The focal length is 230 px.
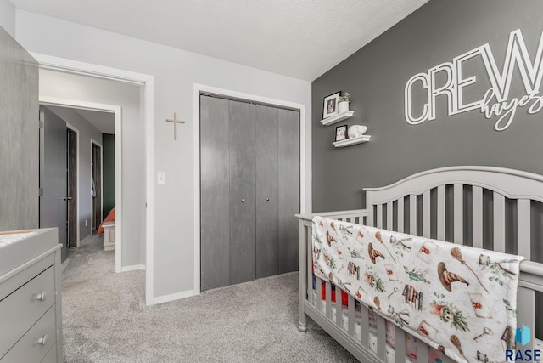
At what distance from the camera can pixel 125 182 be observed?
9.32 feet

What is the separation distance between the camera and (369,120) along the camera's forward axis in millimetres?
2057

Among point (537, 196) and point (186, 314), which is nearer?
point (537, 196)

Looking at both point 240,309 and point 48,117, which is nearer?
point 240,309

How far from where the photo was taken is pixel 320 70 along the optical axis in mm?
2547

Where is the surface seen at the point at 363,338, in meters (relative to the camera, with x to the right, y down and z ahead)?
(0.47, 0.80, 1.18)

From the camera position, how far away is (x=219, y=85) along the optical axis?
2.33m

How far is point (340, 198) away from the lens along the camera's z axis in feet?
7.88

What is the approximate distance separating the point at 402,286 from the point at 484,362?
30 cm

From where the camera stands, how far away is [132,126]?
2.95 meters

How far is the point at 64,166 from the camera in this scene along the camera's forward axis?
3.28 meters

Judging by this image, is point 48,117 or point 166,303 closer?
point 166,303

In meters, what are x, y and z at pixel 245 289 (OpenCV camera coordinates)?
(-0.26, 1.06, 2.29)

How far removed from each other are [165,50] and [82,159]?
329 centimetres

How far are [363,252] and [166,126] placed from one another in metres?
1.90

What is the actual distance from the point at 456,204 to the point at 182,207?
2.10m

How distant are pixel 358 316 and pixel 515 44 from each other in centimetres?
166

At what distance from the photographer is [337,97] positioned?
7.73 feet

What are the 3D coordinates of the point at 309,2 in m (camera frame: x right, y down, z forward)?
(0.26, -1.24, 1.60)

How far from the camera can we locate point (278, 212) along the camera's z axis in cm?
263

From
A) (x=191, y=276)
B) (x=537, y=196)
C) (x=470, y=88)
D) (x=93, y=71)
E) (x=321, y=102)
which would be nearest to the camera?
(x=537, y=196)

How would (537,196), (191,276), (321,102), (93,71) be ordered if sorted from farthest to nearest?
(321,102)
(191,276)
(93,71)
(537,196)

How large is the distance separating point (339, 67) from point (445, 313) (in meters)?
2.28
